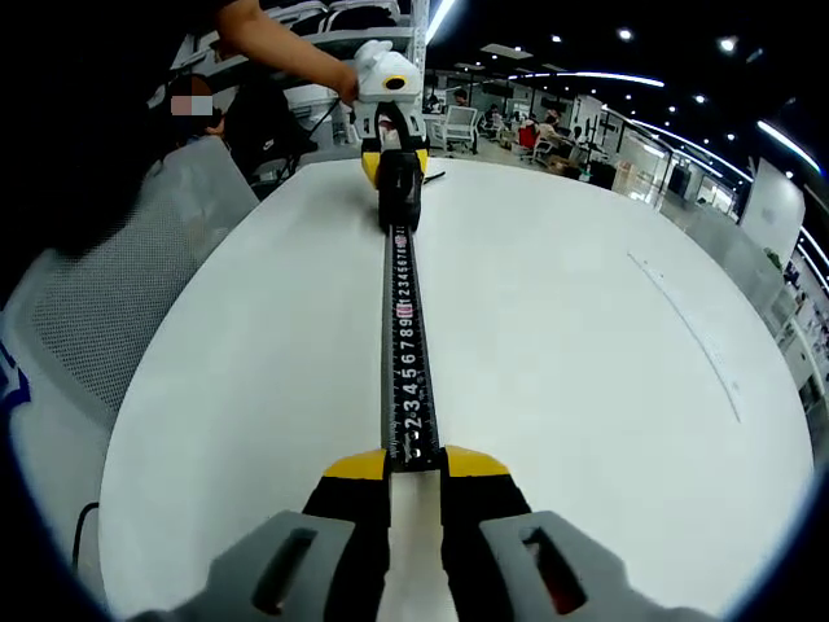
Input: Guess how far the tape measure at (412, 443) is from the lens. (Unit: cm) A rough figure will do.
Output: 12 centimeters from the camera.
